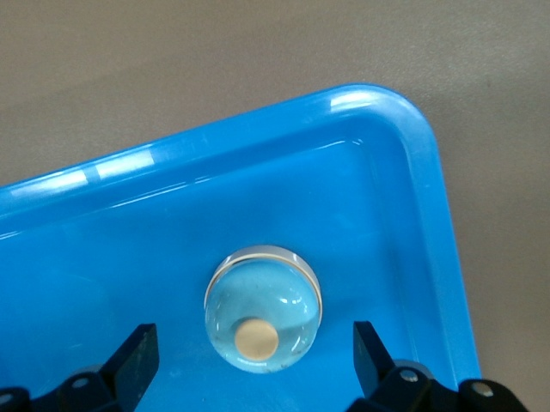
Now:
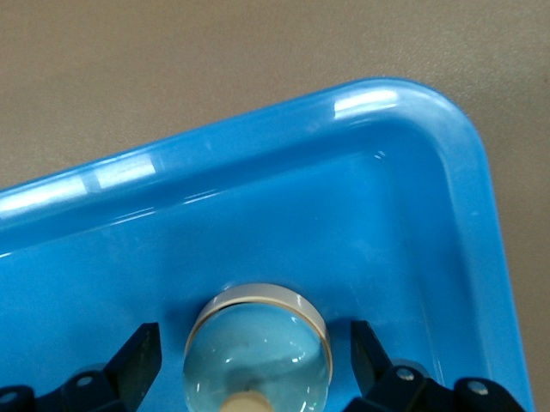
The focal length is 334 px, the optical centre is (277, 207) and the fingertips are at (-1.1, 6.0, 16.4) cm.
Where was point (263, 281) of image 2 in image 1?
[265, 244]
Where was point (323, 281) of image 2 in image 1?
[314, 244]
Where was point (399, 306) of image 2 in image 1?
[376, 271]
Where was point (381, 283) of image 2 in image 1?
[361, 250]
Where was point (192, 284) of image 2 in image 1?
[209, 246]
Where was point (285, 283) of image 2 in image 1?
[283, 245]
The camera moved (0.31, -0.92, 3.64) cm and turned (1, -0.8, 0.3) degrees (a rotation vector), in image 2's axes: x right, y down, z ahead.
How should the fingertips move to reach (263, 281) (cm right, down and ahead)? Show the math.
In image 1: (265, 244)
Lens distortion: small
Without the rotation = (265, 244) rotated by (-1, 0.8, -0.3) degrees = (270, 250)
Parallax in y = 250 - 281 = -31 px
Pixels from centre = 250 - 207 = 43 px
Depth = (focal length × move down - pixels from centre × move ahead) / parallax = (334 × (-0.92) - 43 × 3.64) / (-31) = (-307.28 - 156.52) / (-31) = -463.8 / (-31) = 15.0 cm
Right of the camera = (x - centre x) × depth / focal length = (263 - 277) × 15.0 / 334 = -0.6 cm
Down from the camera = (y - centre y) × depth / focal length = (281 - 207) × 15.0 / 334 = 3.3 cm
From the fingertips = (right, down, depth) - fingertips = (-0.6, 3.3, 15.0) - (-1.1, 6.0, 16.4) = (0.5, -2.7, -1.4) cm
Is that point where the fingertips would close? no
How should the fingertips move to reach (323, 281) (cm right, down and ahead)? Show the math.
In image 1: (314, 244)
Lens distortion: small
Without the rotation = (314, 244) rotated by (-1, 0.8, -0.3) degrees = (319, 250)
Parallax in y = 250 - 281 = -31 px
Pixels from centre = 250 - 207 = 43 px
Depth = (focal length × move down - pixels from centre × move ahead) / parallax = (334 × (-0.92) - 43 × 3.64) / (-31) = (-307.28 - 156.52) / (-31) = -463.8 / (-31) = 15.0 cm
Right of the camera = (x - centre x) × depth / focal length = (323 - 277) × 15.0 / 334 = 2.1 cm
Down from the camera = (y - centre y) × depth / focal length = (281 - 207) × 15.0 / 334 = 3.3 cm
From the fingertips = (right, down, depth) - fingertips = (2.1, 3.3, 15.0) - (-1.1, 6.0, 16.4) = (3.2, -2.7, -1.4) cm
Is that point where the fingertips would close? no
